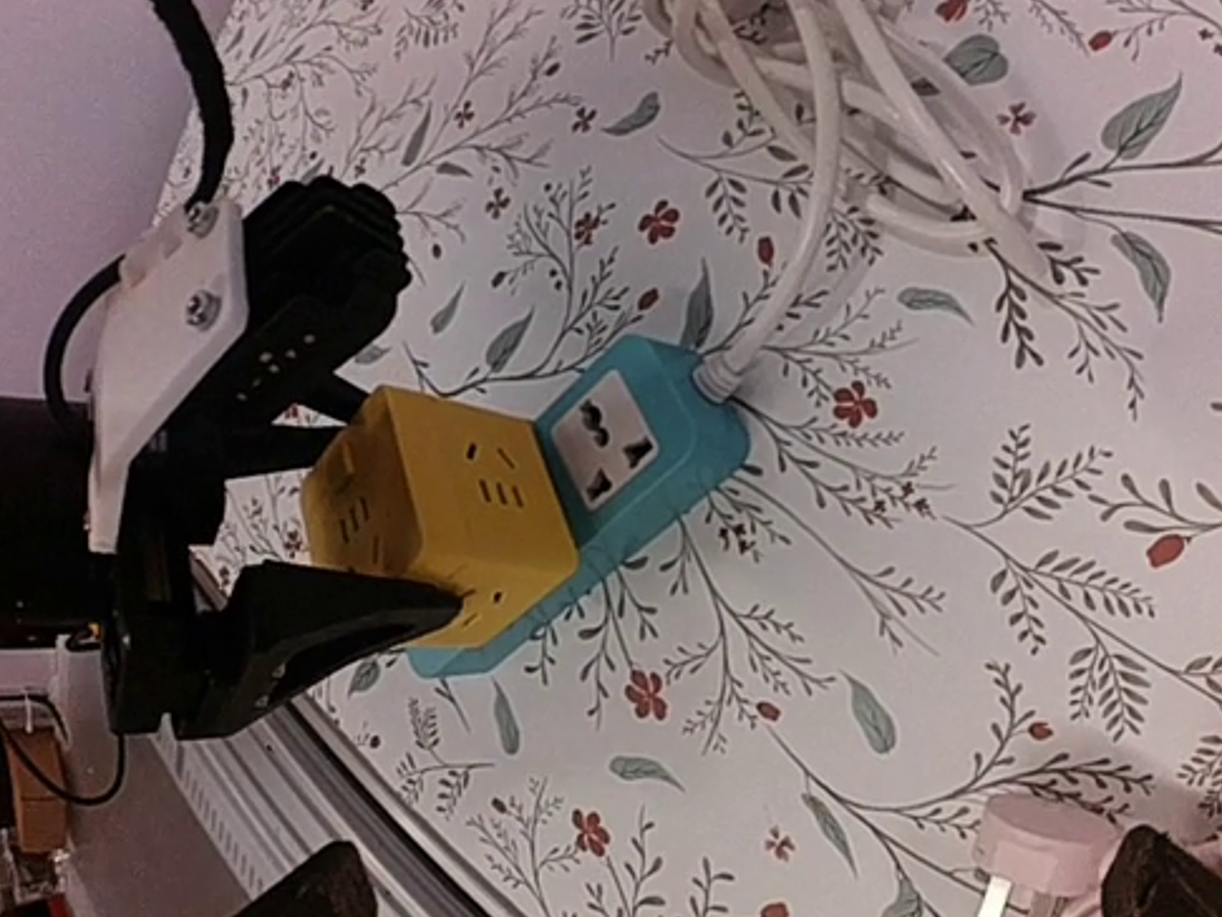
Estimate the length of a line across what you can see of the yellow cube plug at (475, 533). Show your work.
Real size ≈ 7.9 cm
Endpoints: (345, 430), (548, 592)
Size in pixels = √((548 - 345)² + (592 - 430)²) = 260 px
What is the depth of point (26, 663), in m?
0.662
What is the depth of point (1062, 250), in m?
0.229
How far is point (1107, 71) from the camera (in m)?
0.224
